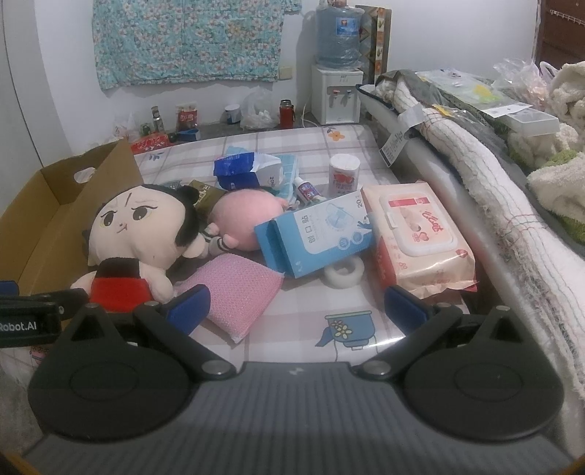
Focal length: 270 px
At which pixel can you see a blue carton, and how far away, in cm?
(318, 238), 34.5 cm

Where in the image do you see a white canister, and how far from the camera (in cm)?
(344, 175), 43.8 cm

Point to a pink plush.
(245, 216)

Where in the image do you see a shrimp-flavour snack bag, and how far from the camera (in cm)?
no shrimp-flavour snack bag in view

